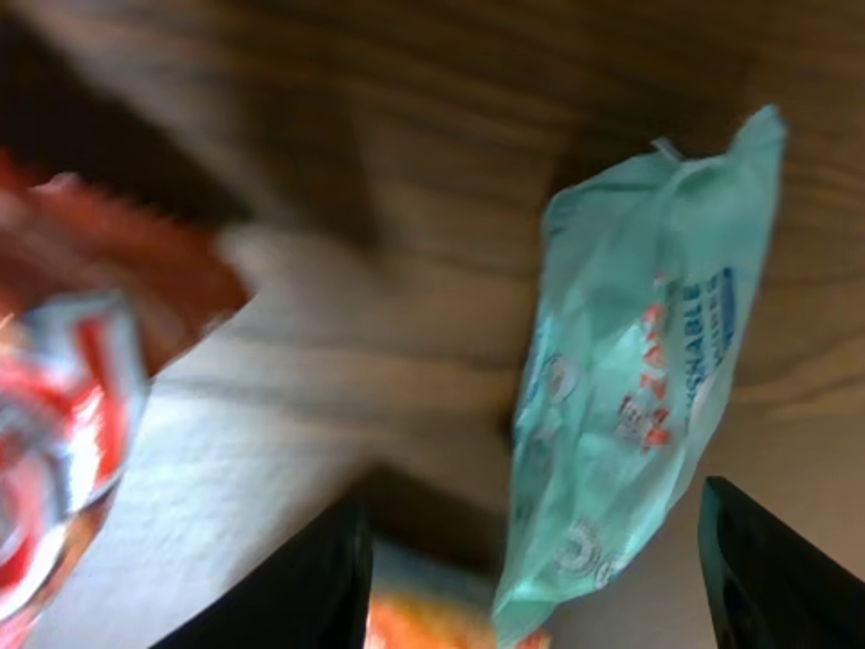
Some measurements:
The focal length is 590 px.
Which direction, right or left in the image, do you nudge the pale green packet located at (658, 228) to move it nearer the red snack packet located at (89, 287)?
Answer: Left
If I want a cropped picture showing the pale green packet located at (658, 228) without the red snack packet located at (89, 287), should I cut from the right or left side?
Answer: Left
